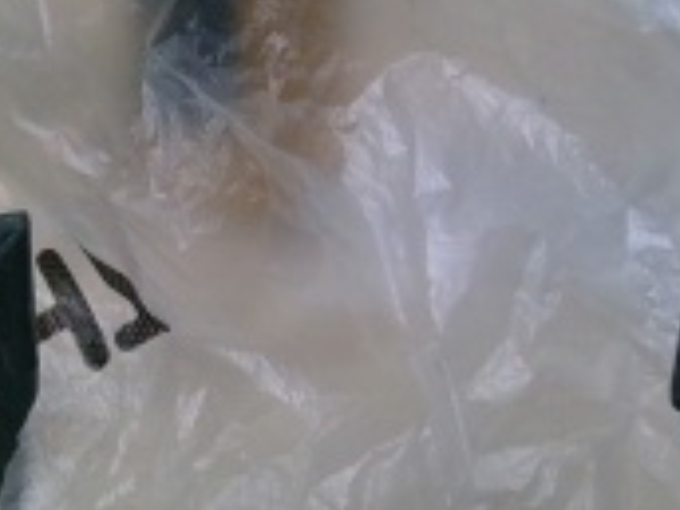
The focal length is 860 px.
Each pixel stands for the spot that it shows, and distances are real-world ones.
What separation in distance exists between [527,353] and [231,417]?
6.5 centimetres

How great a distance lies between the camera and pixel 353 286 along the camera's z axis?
0.19 metres

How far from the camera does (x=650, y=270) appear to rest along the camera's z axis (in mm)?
202

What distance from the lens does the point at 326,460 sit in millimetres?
184

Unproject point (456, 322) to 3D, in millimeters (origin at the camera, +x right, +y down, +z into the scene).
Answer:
(25, 14, 190)

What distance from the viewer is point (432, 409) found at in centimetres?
18.9

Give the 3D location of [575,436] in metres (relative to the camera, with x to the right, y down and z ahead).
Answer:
(0.049, 0.038, 0.190)

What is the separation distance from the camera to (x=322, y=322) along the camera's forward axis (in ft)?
0.64

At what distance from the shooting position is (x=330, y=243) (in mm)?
195

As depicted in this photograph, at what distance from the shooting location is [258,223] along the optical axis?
0.637 feet

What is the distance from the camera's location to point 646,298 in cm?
20.6

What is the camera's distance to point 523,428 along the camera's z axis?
19.0 cm

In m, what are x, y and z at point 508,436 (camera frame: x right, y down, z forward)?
(0.035, 0.038, 0.189)
